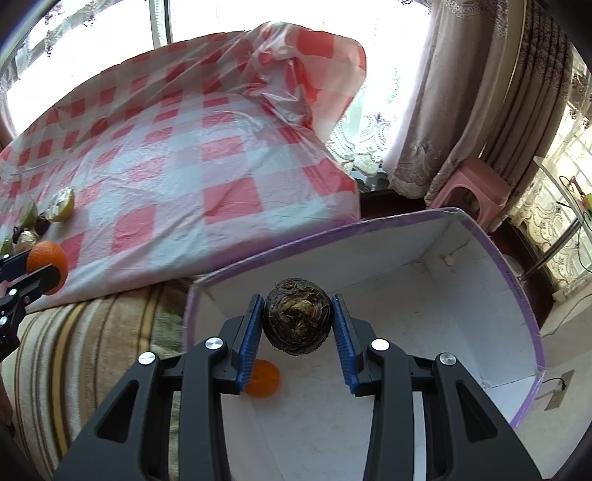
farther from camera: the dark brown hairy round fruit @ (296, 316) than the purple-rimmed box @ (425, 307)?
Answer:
no
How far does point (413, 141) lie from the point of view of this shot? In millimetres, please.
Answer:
Close to 855 millimetres.
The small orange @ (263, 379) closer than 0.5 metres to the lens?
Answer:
yes
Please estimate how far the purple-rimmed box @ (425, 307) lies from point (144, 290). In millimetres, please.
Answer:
337 millimetres or so.
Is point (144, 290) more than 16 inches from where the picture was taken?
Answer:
no
